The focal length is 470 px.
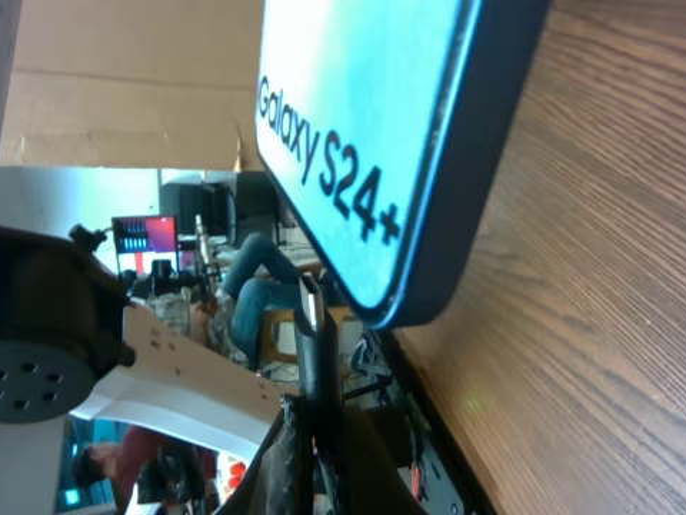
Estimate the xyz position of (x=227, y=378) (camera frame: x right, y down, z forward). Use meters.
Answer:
(-0.082, 0.086, 0.331)

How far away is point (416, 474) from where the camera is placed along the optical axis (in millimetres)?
454

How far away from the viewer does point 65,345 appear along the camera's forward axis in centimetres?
22.7

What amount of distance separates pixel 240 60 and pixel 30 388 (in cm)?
64.0

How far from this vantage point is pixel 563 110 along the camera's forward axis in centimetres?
30.7

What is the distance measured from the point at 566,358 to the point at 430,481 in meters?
0.202

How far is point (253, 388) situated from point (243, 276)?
4.824 feet

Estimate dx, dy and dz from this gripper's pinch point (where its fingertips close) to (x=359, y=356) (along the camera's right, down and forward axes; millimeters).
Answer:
(21, 86, 470)

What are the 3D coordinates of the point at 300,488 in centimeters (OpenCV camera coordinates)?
(-0.6, 3.0, 6.1)

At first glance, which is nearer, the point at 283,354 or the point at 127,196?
the point at 283,354

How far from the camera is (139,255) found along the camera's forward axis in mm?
2275

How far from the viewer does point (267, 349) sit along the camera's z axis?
1.820 m

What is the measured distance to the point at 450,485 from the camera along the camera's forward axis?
1.361 feet

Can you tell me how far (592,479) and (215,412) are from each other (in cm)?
25.1

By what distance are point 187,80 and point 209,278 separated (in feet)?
4.504

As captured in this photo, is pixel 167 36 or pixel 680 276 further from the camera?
pixel 167 36

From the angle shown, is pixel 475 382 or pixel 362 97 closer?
pixel 362 97

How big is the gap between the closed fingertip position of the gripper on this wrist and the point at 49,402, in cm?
20.0

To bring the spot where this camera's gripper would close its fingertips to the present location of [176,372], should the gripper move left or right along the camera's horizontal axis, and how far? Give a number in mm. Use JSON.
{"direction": "left", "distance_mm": 104}

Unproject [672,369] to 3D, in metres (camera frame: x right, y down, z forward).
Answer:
(0.178, 0.061, 0.251)

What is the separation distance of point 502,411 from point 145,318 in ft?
0.933

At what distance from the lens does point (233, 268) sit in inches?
70.29

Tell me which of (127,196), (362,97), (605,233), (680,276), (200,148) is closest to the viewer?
(362,97)

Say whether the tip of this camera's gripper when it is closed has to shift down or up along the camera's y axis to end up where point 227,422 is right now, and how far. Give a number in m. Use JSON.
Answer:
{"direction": "down", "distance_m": 0.078}

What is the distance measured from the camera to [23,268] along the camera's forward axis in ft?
0.792

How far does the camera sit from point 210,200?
297.4 cm

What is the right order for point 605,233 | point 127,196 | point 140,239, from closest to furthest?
1. point 605,233
2. point 140,239
3. point 127,196
